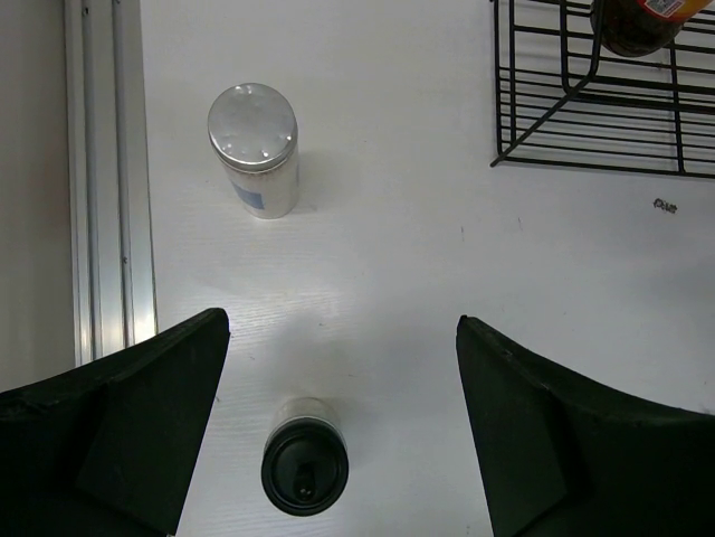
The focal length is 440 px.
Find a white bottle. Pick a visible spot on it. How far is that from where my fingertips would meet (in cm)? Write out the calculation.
Where the fingertips would meet: at (339, 321), depth ≈ 14.9 cm
White bottle: at (255, 145), depth ≈ 28.3 cm
Forward = object depth − fingertip depth = 28.3 − 14.9 = 13.4 cm
Right of the fingertips ≈ -6.0 cm
Down from the fingertips ≈ -9.8 cm
Distance = √(forward² + right² + down²) = √(13.4² + (-6.0)² + (-9.8)²) = 17.7 cm
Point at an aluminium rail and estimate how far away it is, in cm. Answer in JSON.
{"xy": [106, 179], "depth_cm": 43.1}
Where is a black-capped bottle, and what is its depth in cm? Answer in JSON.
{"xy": [304, 470], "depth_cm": 30.0}
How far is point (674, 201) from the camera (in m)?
0.48
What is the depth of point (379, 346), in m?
0.43
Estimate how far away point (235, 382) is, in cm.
40.8
